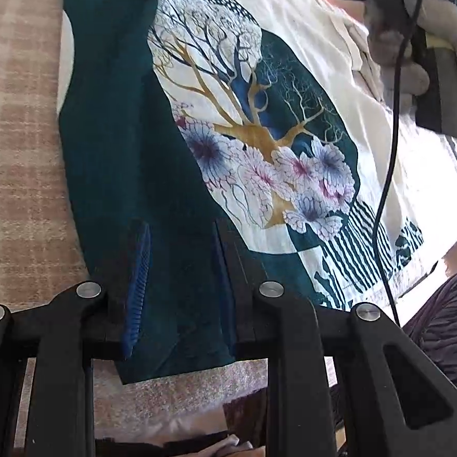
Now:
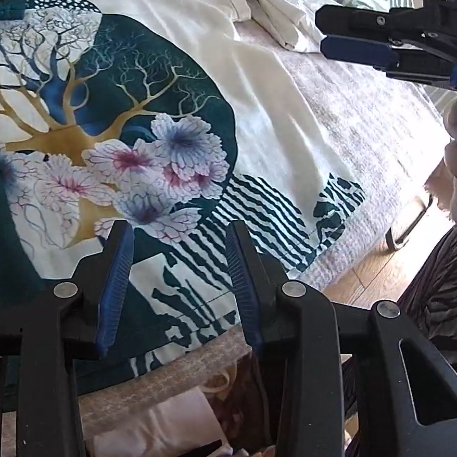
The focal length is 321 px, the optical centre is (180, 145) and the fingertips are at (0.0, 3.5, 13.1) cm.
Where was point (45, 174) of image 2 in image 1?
[244, 161]
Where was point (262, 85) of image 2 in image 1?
[372, 134]
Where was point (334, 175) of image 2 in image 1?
[409, 219]
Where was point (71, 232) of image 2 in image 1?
[267, 216]
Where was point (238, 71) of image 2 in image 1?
[359, 117]
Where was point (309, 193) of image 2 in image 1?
[395, 227]
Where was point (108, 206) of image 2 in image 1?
[288, 201]
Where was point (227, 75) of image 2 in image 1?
[351, 117]
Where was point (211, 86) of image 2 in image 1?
[341, 123]
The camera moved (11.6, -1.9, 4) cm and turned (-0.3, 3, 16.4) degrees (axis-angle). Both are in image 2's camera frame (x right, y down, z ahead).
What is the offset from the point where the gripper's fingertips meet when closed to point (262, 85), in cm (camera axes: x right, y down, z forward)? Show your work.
Match in image 1: (372, 134)
Lens distortion: too large to triangulate
Depth by eye ≈ 29.4 cm
Right of the camera ≈ 7.8 cm
Down from the camera ≈ -5.7 cm
Offset = (right, down, depth) − fingertips = (7.8, -5.7, 29.4) − (0.0, 3.5, 13.1) = (7.8, -9.2, 16.3) cm
Between the fingers? no
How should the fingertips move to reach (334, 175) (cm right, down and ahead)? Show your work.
Match in image 1: (409, 219)
Lens distortion: too large to triangulate
Depth by eye ≈ 25.3 cm
Right of the camera ≈ 13.4 cm
Down from the camera ≈ 2.6 cm
Offset = (right, down, depth) − fingertips = (13.4, 2.6, 25.3) − (0.0, 3.5, 13.1) = (13.4, -0.9, 12.2) cm
Between the fingers? no
